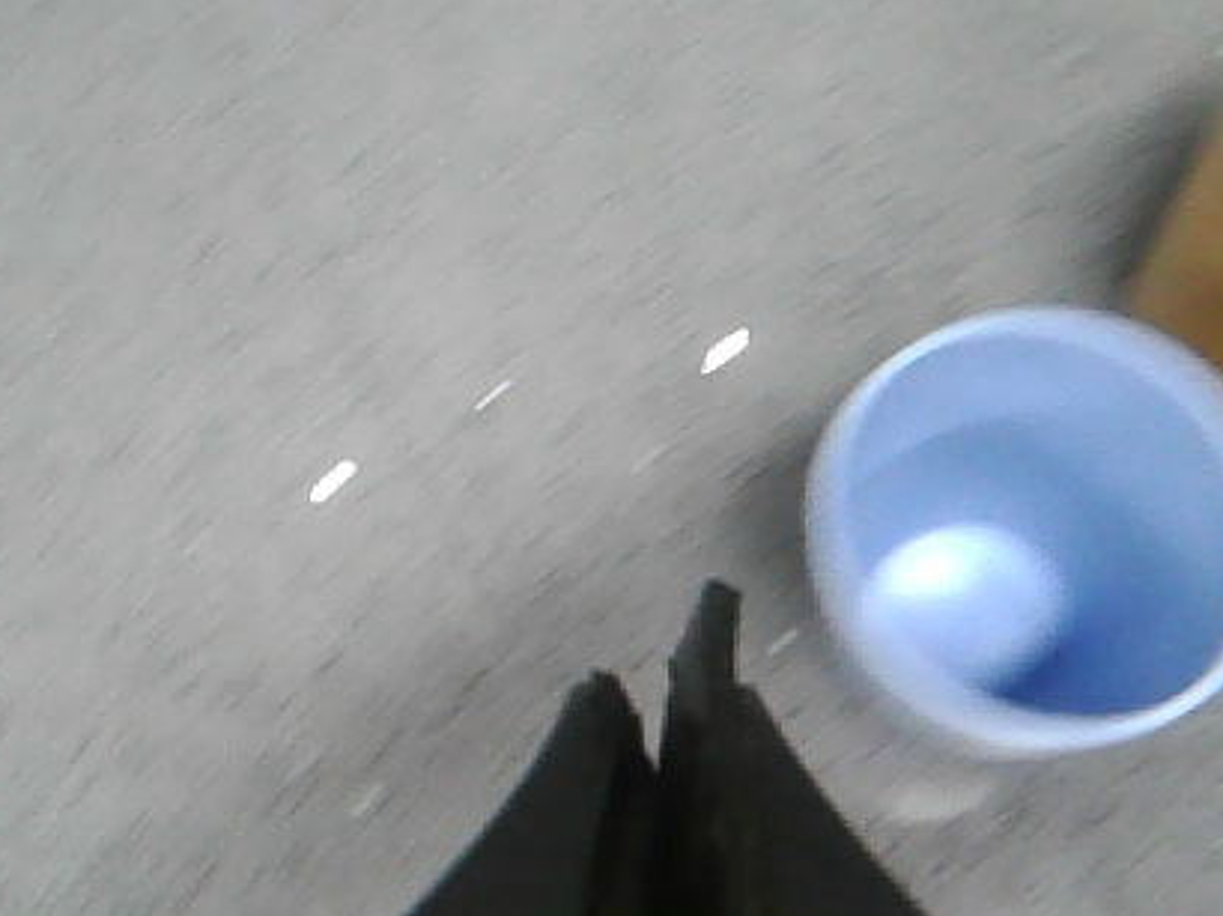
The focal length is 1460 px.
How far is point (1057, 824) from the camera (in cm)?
34.1
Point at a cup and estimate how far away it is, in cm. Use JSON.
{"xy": [1051, 508], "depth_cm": 33.1}
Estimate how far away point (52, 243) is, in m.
0.40
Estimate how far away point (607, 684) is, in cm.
12.0
